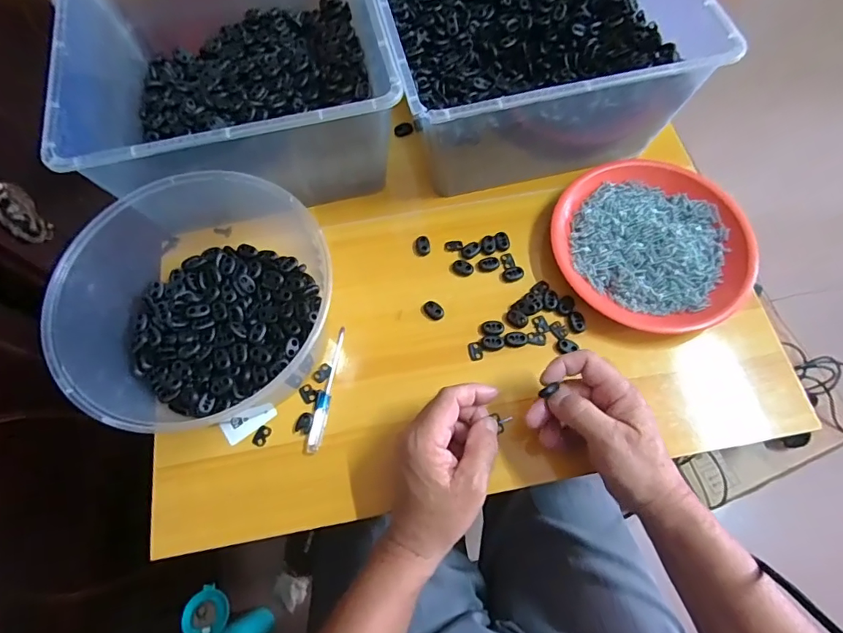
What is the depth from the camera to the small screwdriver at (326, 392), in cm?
44.2
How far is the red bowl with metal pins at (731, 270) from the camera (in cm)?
47.3
